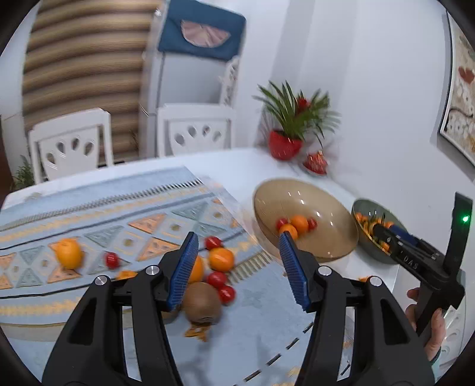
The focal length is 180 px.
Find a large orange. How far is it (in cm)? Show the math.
Pixel: (221, 257)
Edge pixels: (208, 259), (234, 259)
Apparent span = 234 - 208 = 26 px
Physical span: about 4.1 cm
Depth = focal length * physical span / apparent span = 180 * 4.1 / 26 = 28.4 cm
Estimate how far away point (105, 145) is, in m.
0.532
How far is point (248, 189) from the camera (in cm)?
53.2
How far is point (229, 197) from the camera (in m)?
0.462
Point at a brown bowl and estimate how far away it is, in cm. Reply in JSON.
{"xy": [278, 199], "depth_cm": 47.0}
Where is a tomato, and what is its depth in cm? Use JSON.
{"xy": [216, 279], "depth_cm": 25.2}
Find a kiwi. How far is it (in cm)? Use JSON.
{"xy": [202, 306], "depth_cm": 19.4}
